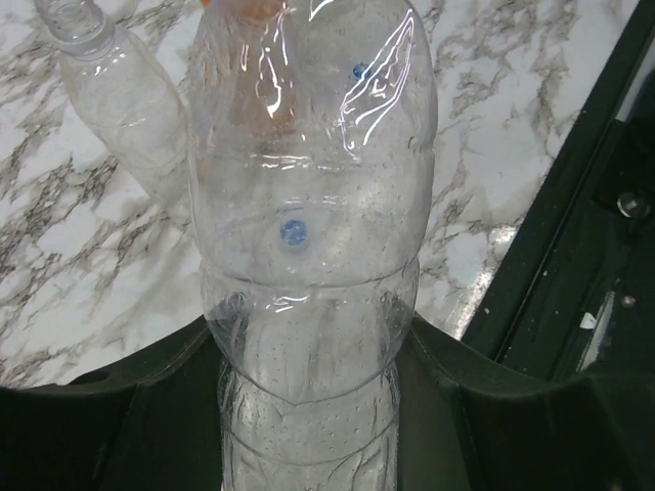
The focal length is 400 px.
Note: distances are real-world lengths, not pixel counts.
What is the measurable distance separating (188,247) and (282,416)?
318 mm

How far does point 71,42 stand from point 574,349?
0.427m

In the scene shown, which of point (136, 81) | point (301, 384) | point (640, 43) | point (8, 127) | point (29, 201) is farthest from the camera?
point (640, 43)

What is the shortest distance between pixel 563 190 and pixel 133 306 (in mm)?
431

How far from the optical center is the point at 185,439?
87mm

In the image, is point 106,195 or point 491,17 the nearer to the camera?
point 106,195

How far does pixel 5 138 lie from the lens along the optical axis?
1.350ft

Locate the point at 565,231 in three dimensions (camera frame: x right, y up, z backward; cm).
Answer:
(23.1, 1.8, -39.1)

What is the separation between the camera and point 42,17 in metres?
0.200

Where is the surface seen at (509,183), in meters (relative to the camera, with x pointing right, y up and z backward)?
(0.182, 0.068, -0.405)

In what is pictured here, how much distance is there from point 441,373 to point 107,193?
1.330 ft

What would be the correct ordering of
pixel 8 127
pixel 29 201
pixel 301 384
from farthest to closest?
pixel 8 127
pixel 29 201
pixel 301 384

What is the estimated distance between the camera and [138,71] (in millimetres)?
237

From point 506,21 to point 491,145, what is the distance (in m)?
0.180

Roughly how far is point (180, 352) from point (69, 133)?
42.8 centimetres

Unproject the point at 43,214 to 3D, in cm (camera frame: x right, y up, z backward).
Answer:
(-27.8, 3.5, -38.4)

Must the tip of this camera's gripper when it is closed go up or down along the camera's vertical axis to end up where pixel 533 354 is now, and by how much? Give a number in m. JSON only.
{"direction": "down", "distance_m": 0.073}

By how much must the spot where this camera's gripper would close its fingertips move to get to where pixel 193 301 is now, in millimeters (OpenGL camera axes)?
(-116, -27, -210)

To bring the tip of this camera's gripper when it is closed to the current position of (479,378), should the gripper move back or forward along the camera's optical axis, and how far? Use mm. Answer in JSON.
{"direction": "back", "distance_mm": 78}

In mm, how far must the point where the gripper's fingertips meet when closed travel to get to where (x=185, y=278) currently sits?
251

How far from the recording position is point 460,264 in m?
0.376

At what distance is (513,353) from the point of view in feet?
1.152

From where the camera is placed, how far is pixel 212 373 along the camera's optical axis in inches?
4.23

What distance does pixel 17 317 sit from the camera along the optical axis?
0.351 m

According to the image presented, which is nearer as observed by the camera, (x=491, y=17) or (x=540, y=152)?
(x=540, y=152)

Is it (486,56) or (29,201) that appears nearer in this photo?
(29,201)

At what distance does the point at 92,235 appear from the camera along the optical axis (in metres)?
0.378
